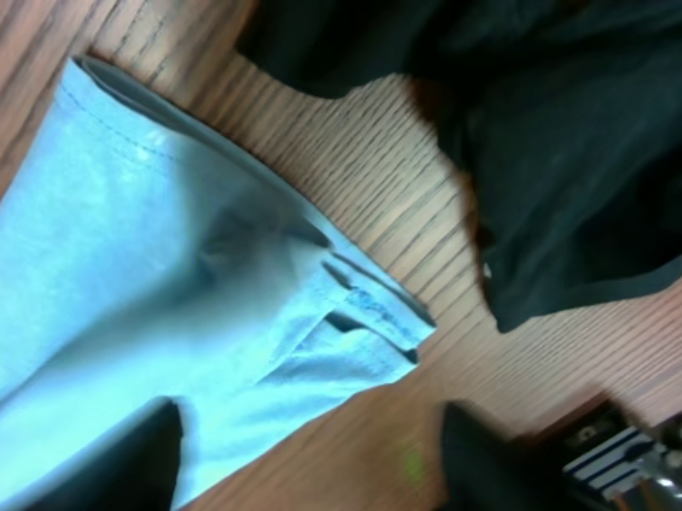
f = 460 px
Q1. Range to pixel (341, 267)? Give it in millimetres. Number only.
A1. 189

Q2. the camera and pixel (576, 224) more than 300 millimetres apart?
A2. No.

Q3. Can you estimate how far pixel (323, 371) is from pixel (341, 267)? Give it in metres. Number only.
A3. 0.055

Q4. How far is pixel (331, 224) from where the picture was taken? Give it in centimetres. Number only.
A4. 18.2

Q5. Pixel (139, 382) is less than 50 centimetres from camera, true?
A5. Yes.

